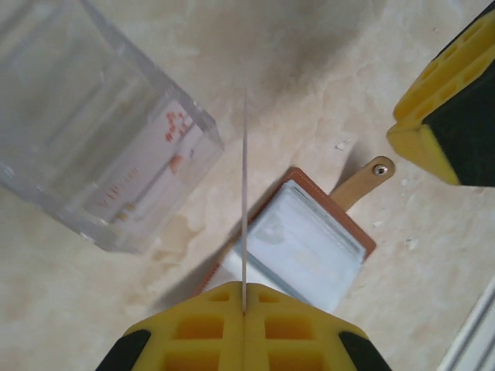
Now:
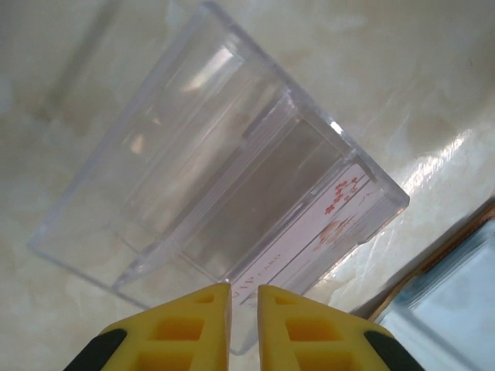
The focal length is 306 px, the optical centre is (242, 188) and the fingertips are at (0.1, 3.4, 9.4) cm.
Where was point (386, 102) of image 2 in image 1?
[215, 99]
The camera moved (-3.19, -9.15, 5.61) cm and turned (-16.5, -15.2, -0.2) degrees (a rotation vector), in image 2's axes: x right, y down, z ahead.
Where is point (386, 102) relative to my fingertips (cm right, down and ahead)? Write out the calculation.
Match in image 1: (215, 99)
Lens distortion: small
Corrected for the turn = (215, 99) rotated by (16.5, 15.2, 0.2) degrees = (300, -11)
Shift in y = -11 - 102 = -113 px
Pixels from centre = -11 - 188 = -199 px
Depth = (focal length * move down - pixels from centre * move ahead) / shift = (306 * (-9.15) - (-199) * 5.61) / (-113) = (-2799.9 - (-1116.39)) / (-113) = -1683.51 / (-113) = 14.9 cm
Right of the camera = (x - centre x) * depth / focal length = (386 - 242) * 14.9 / 306 = 7.0 cm
Down from the camera = (y - centre y) * depth / focal length = (102 - 188) * 14.9 / 306 = -4.2 cm
Offset = (right, down, depth) - fingertips = (7.0, -4.2, 14.9) - (0.1, 3.4, 9.4) = (6.9, -7.6, 5.5) cm
If I closed now, would that point be between the fingertips? no
